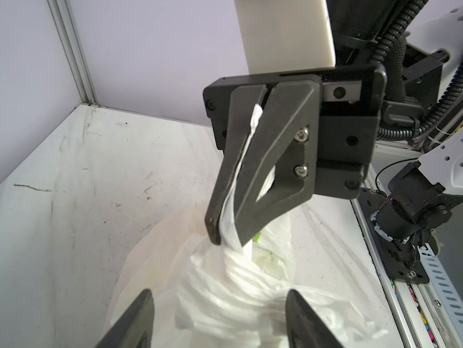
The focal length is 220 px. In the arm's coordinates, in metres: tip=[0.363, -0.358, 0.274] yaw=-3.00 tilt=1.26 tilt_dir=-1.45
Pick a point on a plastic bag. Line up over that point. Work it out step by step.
Plastic bag: at (219, 317)
Spot straight below the gripper: (220, 304)
Gap right in the image ≈ 0.000 m
Gap up in the image ≈ -0.005 m
Image right, in the arm's axes = (cos(yaw), sin(yaw)) = (cos(-3.00), sin(-3.00)) = (-0.990, -0.141)
Image up, in the arm's axes = (-sin(yaw), cos(yaw)) = (0.141, -0.990)
Move = gap right × image right + gap up × image up = 0.000 × (-0.990, -0.141) + (-0.005) × (0.141, -0.990) = (-0.001, 0.005) m
Goal = tip + move = (0.363, -0.358) + (-0.001, 0.005) = (0.362, -0.353) m
Length of the move = √((-0.001)² + 0.005²) = 0.005 m
Lined up to begin with (within 0.02 m)? 0.005 < 0.02, so yes
